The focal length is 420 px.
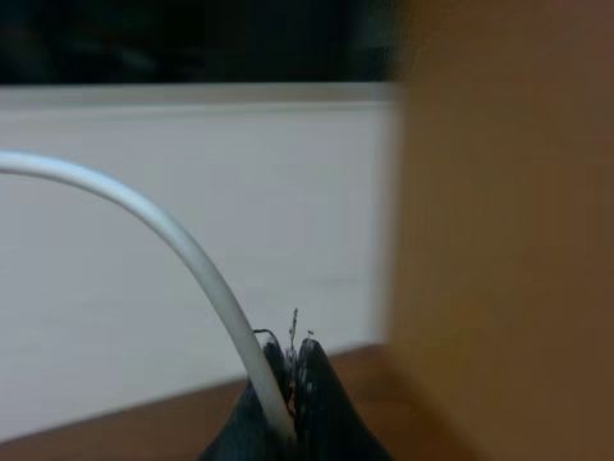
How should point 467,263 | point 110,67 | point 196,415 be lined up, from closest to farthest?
point 110,67
point 467,263
point 196,415

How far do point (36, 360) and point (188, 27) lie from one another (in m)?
0.40

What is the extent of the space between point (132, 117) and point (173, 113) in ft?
0.13

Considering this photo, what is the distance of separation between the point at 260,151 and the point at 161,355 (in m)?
0.28

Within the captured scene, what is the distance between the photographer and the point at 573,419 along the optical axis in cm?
38.8

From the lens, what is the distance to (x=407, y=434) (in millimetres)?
500

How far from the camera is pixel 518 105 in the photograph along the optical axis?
1.282 feet

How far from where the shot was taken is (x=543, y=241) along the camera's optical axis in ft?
1.28

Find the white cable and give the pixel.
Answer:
(133, 204)

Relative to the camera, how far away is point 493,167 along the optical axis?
426mm

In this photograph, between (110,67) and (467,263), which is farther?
(467,263)

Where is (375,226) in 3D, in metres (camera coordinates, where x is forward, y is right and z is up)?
(0.576, 0.093, 0.006)

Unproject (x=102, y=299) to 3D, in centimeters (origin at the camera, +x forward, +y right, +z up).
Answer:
(44.9, -22.7, -7.6)

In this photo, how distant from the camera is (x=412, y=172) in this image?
531mm

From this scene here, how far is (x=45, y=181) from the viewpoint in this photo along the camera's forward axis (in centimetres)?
38.7

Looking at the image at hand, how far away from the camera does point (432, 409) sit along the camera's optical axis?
53.7 cm

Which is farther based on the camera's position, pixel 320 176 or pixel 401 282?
pixel 401 282

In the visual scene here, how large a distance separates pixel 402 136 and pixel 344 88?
9.6 cm
